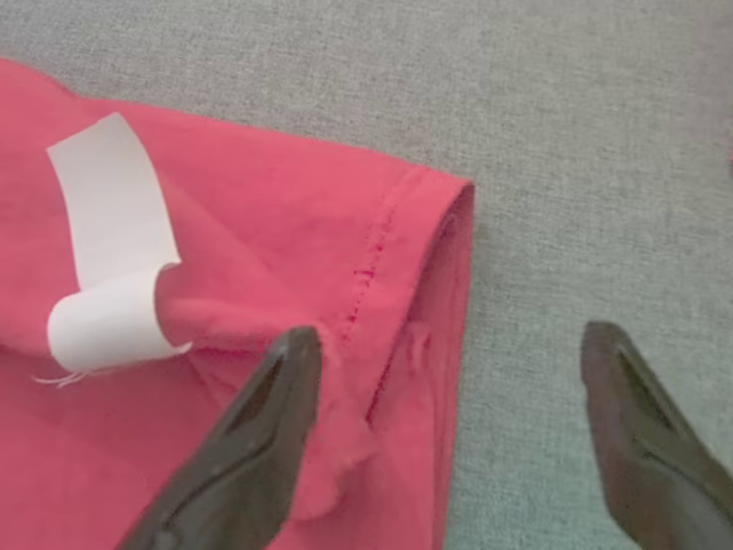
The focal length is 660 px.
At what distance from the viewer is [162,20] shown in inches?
9.20

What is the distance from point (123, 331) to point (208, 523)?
0.07 meters

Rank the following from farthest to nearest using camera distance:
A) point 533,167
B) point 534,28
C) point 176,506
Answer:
point 534,28
point 533,167
point 176,506

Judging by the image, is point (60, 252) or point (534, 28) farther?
point (534, 28)

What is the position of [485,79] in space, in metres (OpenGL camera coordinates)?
(0.040, 0.066, -0.220)

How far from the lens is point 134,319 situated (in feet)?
0.44

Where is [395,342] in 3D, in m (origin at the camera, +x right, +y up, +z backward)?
(0.007, -0.017, -0.162)

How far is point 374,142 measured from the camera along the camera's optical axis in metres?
0.20

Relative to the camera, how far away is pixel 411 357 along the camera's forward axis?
0.16m

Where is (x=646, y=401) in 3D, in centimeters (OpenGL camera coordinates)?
(3.8, -1.7, -8.5)

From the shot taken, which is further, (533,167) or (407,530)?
(533,167)

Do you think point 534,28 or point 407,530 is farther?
point 534,28

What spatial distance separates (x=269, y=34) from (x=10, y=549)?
169mm

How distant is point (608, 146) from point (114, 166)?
0.474ft

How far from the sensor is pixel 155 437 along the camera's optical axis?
159 mm

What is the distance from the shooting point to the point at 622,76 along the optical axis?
8.79 inches

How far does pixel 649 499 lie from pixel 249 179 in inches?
5.30

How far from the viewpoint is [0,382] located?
16.6 centimetres

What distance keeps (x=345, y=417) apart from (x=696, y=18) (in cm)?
21.3

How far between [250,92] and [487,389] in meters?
0.12

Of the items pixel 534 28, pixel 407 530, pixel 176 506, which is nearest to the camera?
pixel 176 506

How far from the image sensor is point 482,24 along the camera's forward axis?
0.23m

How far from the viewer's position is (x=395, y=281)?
0.531 feet
